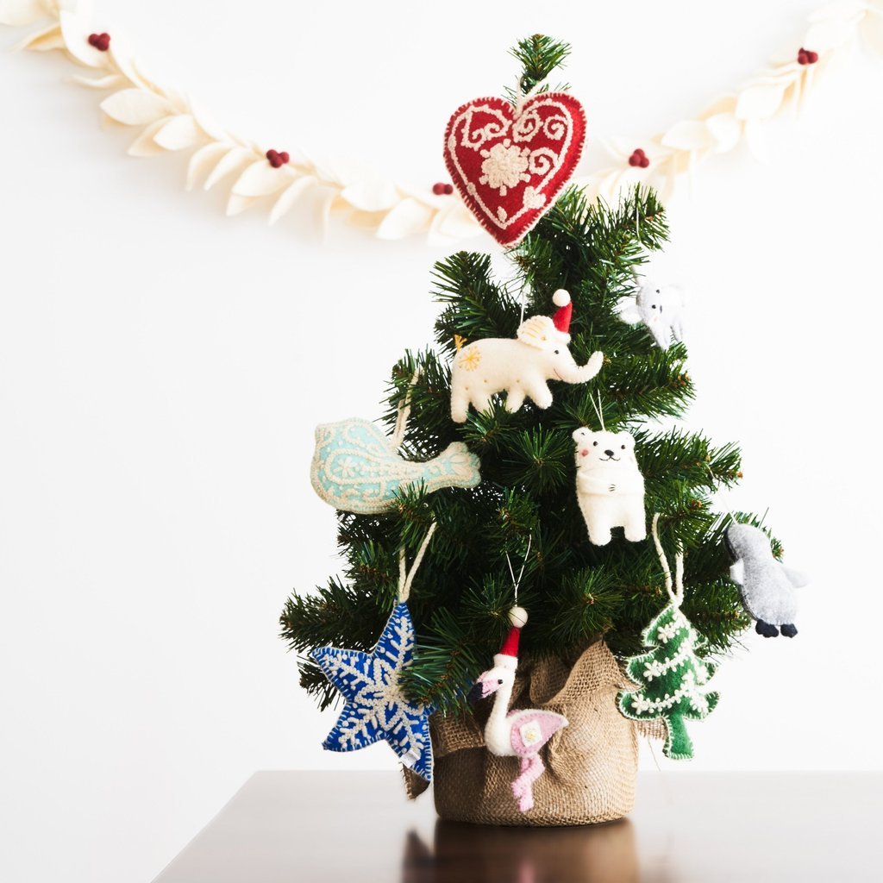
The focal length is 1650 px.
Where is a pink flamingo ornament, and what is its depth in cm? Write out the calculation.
Position in the image: (516, 722)
Opposite edges: (510, 610), (529, 808)
Size in the image = sqrt((529 - 510)^2 + (808 - 610)^2) = 199 px
True size: about 13.9 cm
Distance = focal length * true size / size in the image = 1650 * 13.9 / 199 = 115.3 cm
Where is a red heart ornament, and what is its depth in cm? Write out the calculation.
Position in the image: (513, 159)
Opposite edges: (474, 214), (560, 92)
Size in the image = sqrt((560 - 474)^2 + (214 - 92)^2) = 149 px
True size: about 11.4 cm
Distance = focal length * true size / size in the image = 1650 * 11.4 / 149 = 126.2 cm
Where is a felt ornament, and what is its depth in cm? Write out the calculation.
Position in the image: (382, 688)
Opposite edges: (378, 741), (402, 550)
Size in the image = sqrt((402 - 378)^2 + (741 - 550)^2) = 193 px
True size: about 13.6 cm
Distance = focal length * true size / size in the image = 1650 * 13.6 / 193 = 116.3 cm
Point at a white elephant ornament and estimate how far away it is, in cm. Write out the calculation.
Position in the image: (519, 365)
Opposite edges: (450, 395), (600, 353)
Size in the image = sqrt((600 - 450)^2 + (395 - 353)^2) = 156 px
True size: about 11.3 cm
Distance = focal length * true size / size in the image = 1650 * 11.3 / 156 = 119.5 cm
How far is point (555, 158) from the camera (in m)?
1.242
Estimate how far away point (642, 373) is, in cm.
122.1
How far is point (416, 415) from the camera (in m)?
1.271
